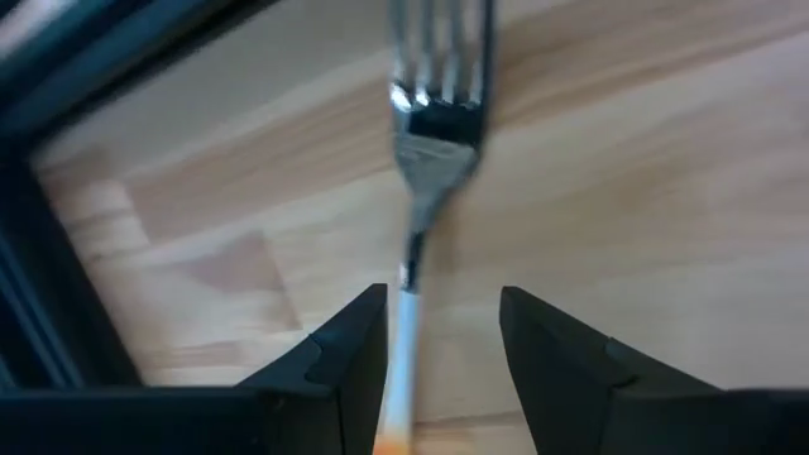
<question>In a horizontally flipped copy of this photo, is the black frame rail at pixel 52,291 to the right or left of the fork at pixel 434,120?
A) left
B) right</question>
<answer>B) right</answer>
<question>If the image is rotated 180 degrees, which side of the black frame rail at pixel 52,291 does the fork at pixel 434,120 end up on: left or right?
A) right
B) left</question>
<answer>B) left</answer>
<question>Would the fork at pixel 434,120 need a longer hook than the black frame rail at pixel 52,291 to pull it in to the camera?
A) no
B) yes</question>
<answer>A) no</answer>
